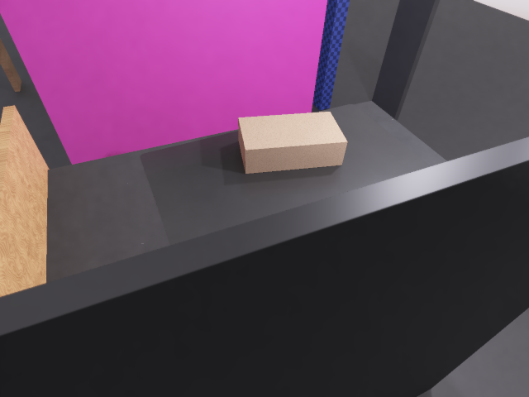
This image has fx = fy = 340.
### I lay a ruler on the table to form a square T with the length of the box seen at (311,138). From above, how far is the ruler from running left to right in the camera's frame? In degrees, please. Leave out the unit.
78

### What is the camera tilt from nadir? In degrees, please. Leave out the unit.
45

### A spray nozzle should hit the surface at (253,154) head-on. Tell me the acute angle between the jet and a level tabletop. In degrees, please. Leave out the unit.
0

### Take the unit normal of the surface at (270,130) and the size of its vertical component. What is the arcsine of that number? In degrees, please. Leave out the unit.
90

